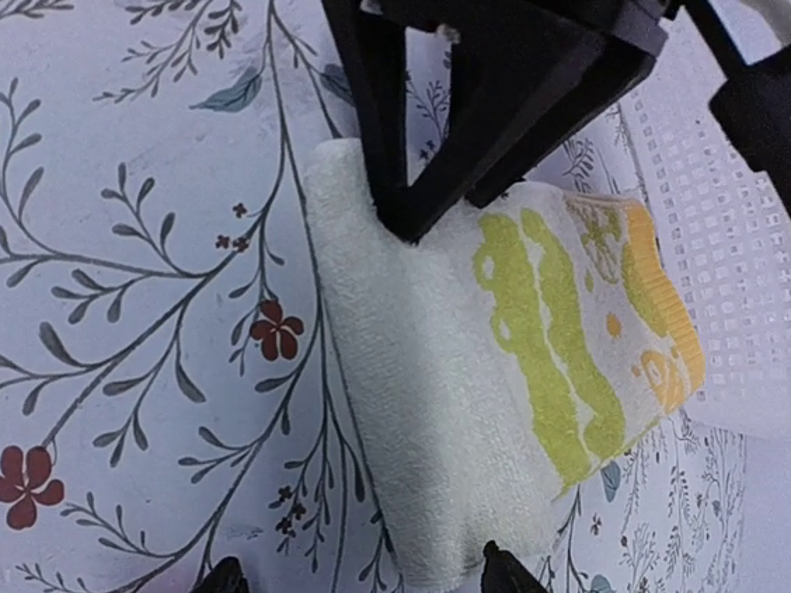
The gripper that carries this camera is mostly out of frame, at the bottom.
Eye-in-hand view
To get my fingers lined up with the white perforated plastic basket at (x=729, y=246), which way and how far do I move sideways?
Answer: 21.7 centimeters right.
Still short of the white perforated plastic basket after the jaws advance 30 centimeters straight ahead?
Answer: No.
